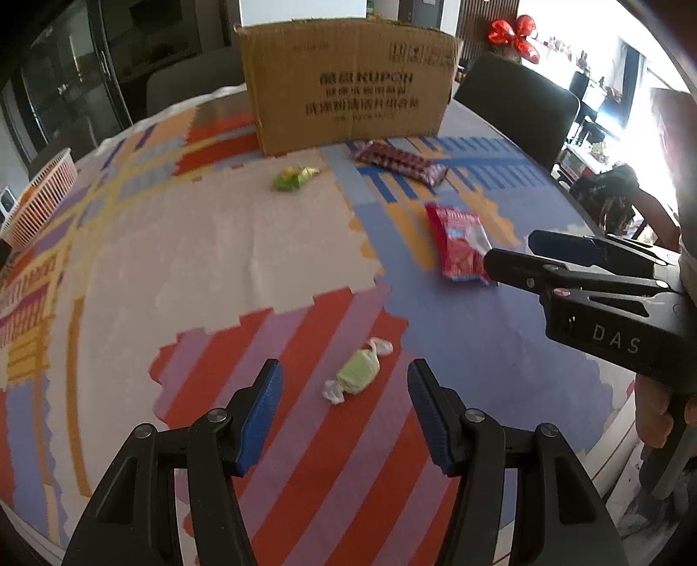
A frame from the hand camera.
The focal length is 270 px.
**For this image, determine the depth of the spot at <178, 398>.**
5.6 in

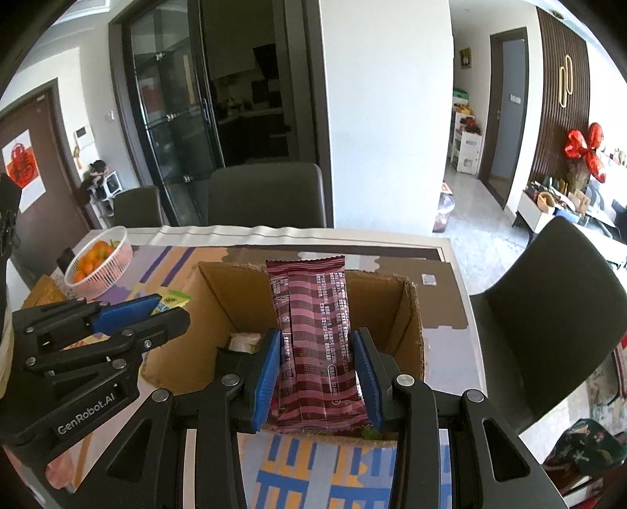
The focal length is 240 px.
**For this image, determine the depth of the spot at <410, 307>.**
8.0 in

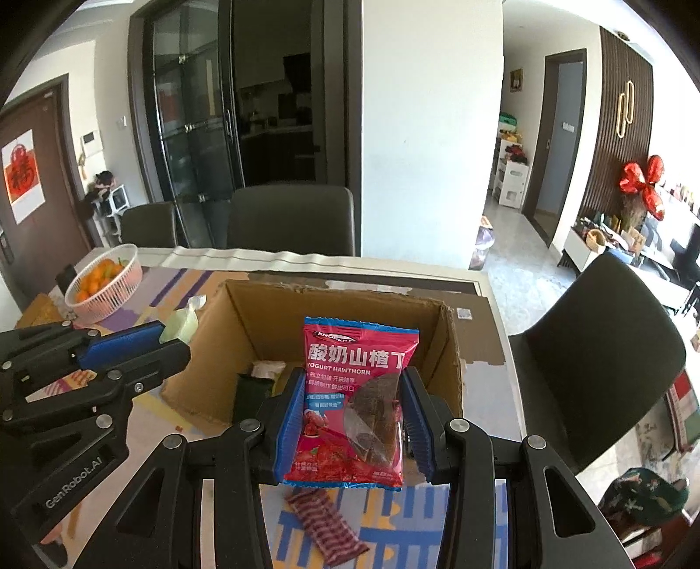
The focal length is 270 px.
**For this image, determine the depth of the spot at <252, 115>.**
113.3 in

